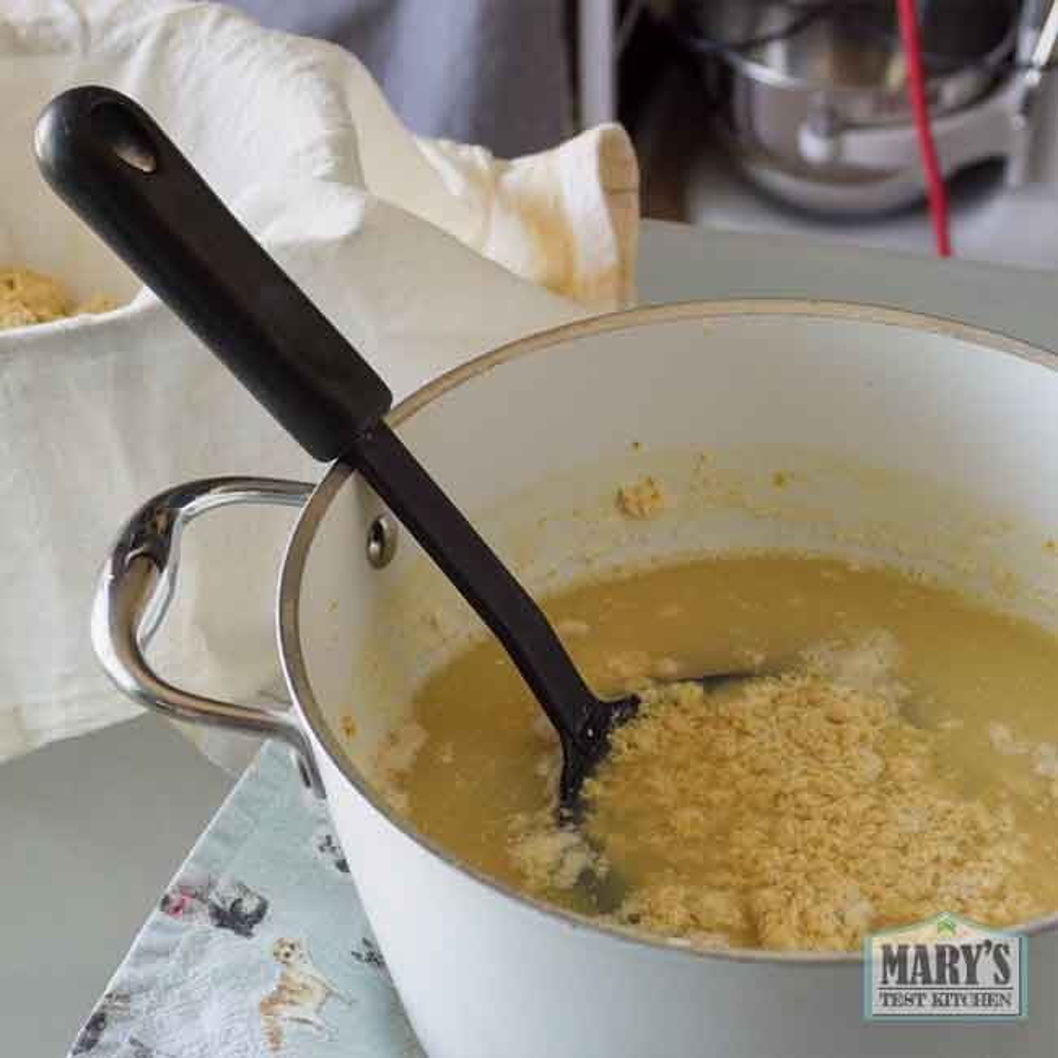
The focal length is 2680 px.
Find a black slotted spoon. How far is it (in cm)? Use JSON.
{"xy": [300, 375], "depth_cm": 71.7}
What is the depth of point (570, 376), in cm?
82.4
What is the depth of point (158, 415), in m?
0.842
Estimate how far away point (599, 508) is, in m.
0.886
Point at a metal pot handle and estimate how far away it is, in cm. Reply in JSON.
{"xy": [150, 601], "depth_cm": 71.1}
